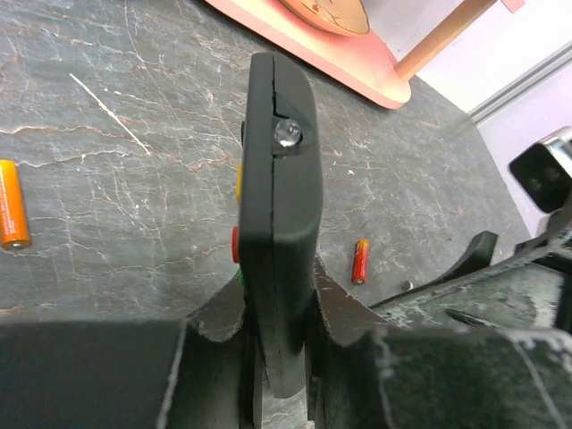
Operator: What depth does the camera see the surface at (518, 181) at?
Robot: about 23.5 centimeters
Operator: Estimate depth: the remote control near (279, 179).
Robot: about 5.9 centimeters
Operator: What depth would a depth sensor at the camera report for the surface at (168, 96)?
Robot: about 26.1 centimeters
Operator: Looking at this photo, what's the depth of the surface at (63, 105)?
Robot: about 20.6 centimeters
